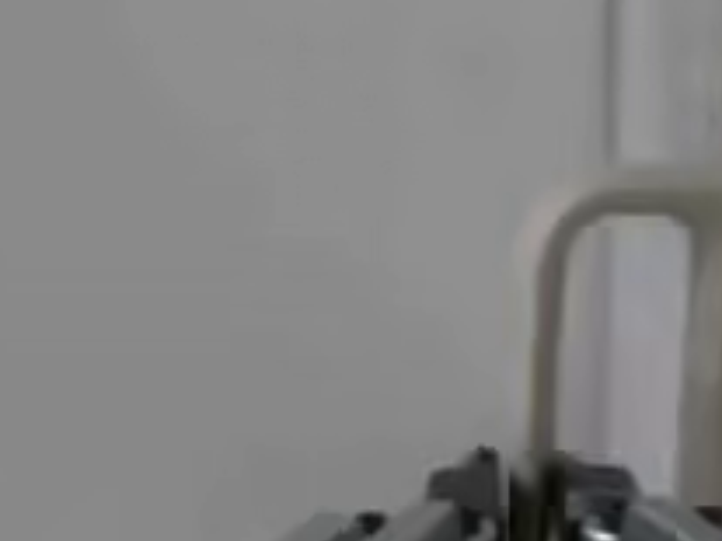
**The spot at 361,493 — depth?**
The spot at 361,493 has a depth from the camera of 0.682 meters.

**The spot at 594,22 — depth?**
The depth at the spot at 594,22 is 0.607 meters.

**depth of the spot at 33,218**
The distance between the lens and the spot at 33,218 is 0.658 meters.

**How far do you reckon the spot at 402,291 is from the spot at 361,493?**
The distance separating the spot at 402,291 and the spot at 361,493 is roughly 0.125 meters.

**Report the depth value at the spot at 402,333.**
Looking through the camera, the spot at 402,333 is about 0.657 meters away.

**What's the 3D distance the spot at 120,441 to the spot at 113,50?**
From the spot at 120,441 to the spot at 113,50 it is 0.225 meters.

